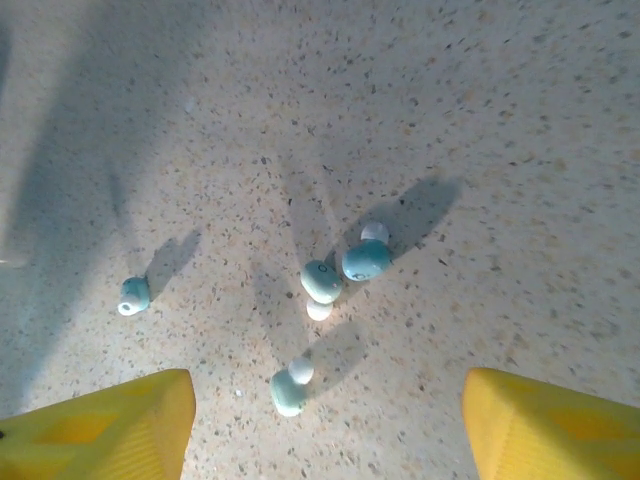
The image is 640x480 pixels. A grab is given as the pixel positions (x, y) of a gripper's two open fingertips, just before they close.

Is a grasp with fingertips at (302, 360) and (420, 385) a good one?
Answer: No

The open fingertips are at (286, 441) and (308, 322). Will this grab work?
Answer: Yes

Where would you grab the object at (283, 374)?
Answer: [[265, 367], [331, 398]]

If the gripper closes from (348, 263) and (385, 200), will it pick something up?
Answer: No

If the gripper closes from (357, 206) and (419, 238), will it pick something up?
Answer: No

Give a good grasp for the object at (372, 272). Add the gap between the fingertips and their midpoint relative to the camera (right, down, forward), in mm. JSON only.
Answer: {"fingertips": [[323, 236], [425, 278]], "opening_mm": 52, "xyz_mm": [23, 6, 178]}

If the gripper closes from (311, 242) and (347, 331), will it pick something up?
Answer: Yes

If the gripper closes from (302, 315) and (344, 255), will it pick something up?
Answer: No

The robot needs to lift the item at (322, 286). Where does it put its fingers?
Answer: [[289, 264], [362, 310]]

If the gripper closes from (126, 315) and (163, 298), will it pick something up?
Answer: Yes

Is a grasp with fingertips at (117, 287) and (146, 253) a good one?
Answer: No

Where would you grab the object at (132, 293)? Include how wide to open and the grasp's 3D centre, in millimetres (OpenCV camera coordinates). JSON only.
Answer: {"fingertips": [[116, 300], [170, 289]], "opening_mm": 51, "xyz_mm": [-113, 32, 246]}

